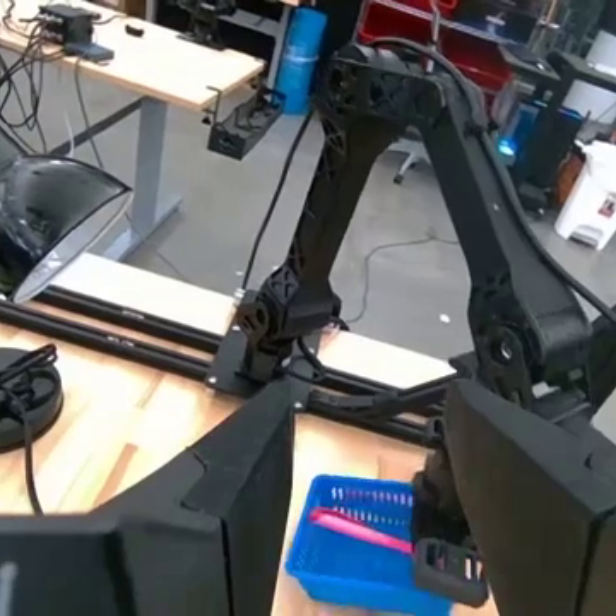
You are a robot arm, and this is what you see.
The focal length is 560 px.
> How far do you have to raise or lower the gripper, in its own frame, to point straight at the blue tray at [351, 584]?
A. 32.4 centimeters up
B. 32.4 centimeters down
B
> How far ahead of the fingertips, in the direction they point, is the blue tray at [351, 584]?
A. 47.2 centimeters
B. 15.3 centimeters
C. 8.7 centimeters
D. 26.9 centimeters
D
